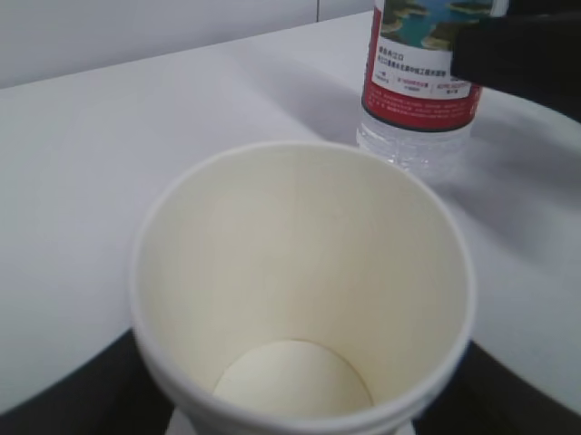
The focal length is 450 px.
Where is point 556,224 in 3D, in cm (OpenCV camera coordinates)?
(12.7, 1.0, 21.5)

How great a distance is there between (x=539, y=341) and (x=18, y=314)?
188 millimetres

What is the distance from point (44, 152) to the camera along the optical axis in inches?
10.31

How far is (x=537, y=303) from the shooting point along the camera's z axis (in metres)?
0.173

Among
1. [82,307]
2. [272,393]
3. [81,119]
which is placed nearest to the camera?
[272,393]

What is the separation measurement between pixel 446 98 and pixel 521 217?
2.71 inches

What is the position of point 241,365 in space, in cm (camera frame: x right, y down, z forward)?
(-1.6, 5.4, 14.8)

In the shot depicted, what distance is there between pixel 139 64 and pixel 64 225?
218 mm

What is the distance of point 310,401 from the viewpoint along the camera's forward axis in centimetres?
14.0

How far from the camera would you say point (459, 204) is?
226mm

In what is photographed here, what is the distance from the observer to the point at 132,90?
34.0 cm

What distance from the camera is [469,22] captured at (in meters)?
0.190

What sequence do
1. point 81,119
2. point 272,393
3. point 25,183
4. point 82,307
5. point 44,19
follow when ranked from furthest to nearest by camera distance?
point 44,19 > point 81,119 > point 25,183 > point 82,307 > point 272,393

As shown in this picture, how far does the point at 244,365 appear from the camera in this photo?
148mm

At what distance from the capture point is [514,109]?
32.2 centimetres

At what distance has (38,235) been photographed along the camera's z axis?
0.202 m

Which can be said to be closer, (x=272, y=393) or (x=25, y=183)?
(x=272, y=393)

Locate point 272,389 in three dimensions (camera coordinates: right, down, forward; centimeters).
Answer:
(-0.6, 5.9, 14.2)

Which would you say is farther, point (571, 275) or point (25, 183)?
point (25, 183)

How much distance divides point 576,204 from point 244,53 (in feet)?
0.978

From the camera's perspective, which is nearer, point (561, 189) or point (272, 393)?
point (272, 393)

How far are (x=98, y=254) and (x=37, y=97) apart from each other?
19.3cm

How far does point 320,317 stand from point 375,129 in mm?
123
